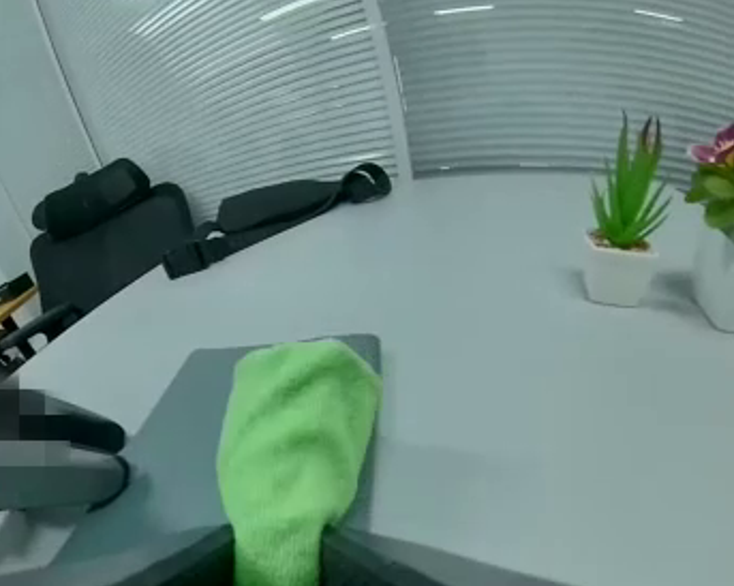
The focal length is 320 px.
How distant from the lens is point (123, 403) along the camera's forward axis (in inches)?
7.95

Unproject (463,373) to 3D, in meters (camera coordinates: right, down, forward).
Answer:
(0.058, 0.046, 0.192)

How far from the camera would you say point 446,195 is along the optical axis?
0.60m

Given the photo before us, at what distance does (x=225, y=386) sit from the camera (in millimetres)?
187

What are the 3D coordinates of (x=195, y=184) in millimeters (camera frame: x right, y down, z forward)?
(-526, -373, 950)

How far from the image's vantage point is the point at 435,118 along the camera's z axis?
0.74m

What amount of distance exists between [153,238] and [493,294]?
1010 millimetres

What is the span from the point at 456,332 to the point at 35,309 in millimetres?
2752

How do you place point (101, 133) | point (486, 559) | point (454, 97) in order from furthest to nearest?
1. point (101, 133)
2. point (454, 97)
3. point (486, 559)

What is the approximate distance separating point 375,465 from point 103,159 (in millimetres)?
1427

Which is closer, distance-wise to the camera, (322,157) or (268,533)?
(268,533)

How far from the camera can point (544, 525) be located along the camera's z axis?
106mm

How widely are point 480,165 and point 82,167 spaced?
1.41 metres

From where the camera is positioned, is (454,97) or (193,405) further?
(454,97)

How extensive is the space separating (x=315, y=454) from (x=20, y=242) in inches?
101.58

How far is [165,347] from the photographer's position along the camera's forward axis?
10.69 inches

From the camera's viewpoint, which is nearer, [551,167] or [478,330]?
[478,330]

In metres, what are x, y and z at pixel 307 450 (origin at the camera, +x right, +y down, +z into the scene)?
(-0.019, 0.053, 0.099)

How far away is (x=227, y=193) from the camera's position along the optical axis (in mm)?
944

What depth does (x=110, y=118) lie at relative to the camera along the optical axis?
88.0 cm

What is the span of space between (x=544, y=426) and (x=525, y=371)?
1.65 inches

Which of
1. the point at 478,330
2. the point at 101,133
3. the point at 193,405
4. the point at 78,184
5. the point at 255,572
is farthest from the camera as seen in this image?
the point at 101,133

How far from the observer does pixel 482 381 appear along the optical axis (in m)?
0.18
